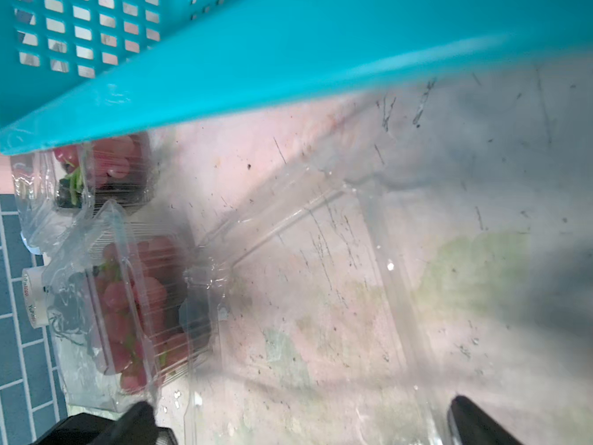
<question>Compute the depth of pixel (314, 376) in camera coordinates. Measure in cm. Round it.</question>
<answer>17 cm</answer>
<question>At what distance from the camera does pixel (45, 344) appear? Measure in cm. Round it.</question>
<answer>61 cm</answer>
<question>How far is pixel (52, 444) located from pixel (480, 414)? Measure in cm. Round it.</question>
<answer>25 cm</answer>
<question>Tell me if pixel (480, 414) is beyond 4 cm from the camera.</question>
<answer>yes</answer>
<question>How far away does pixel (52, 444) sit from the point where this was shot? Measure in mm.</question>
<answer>181 mm</answer>
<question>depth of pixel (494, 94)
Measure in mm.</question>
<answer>114 mm</answer>
